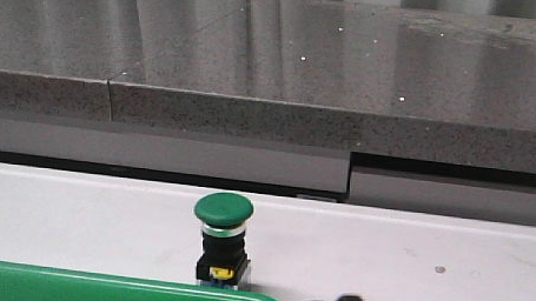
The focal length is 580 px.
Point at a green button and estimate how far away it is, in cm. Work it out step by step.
Position in the image: (219, 209)
Edges: (194, 210), (252, 210)
Size in pixels = 252 − 194 = 58 px
True size ≈ 3.7 cm
Depth = focal length × true size ÷ size in pixels = 580 × 3.7 ÷ 58 = 37.0 cm
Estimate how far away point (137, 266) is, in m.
0.443
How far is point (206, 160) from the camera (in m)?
0.560
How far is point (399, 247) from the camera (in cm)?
49.5
